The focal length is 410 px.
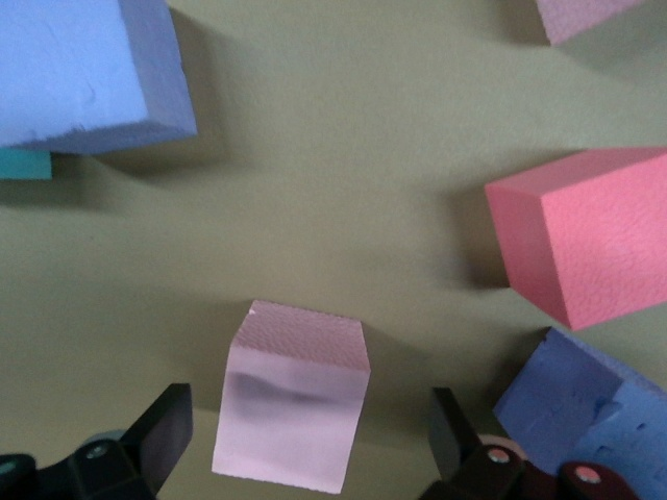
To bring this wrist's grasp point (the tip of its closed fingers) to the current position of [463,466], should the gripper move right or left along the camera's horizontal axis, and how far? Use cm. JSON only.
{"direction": "right", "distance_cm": 4.2}

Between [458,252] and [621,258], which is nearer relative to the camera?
[621,258]

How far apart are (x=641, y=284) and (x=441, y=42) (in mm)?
140

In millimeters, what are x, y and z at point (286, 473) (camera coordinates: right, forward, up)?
(-22, 176, -96)

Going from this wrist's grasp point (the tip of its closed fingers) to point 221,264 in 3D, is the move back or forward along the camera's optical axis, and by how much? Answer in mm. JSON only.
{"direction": "forward", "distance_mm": 53}

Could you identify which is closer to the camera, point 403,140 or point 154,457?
point 154,457

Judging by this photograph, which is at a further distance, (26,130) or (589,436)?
(589,436)

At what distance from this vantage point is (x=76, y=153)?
0.186 meters

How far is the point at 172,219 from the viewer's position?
0.692ft

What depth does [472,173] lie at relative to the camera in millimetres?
209

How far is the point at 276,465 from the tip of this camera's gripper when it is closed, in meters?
0.035

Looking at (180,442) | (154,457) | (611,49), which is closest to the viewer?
(154,457)

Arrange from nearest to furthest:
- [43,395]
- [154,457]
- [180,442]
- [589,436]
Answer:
[154,457]
[180,442]
[589,436]
[43,395]

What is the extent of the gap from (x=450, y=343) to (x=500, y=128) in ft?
0.389

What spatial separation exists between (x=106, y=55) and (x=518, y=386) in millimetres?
249

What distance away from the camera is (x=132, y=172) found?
205 mm

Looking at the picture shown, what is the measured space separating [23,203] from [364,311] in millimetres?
188

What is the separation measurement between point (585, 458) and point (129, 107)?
237mm

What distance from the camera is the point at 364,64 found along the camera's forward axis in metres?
0.197

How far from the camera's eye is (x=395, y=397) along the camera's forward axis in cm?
23.5

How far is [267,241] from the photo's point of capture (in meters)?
0.215

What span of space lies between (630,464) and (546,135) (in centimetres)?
15.9

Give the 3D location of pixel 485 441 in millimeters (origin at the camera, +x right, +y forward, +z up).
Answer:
(90, 243, -113)

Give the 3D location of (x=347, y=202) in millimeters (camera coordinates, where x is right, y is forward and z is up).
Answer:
(6, 211, 27)

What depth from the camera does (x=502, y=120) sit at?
20.4 cm

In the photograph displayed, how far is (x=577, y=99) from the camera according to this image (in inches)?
7.96

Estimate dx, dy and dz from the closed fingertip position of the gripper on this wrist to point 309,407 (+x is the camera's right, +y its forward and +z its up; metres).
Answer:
(-0.001, 0.005, -0.002)
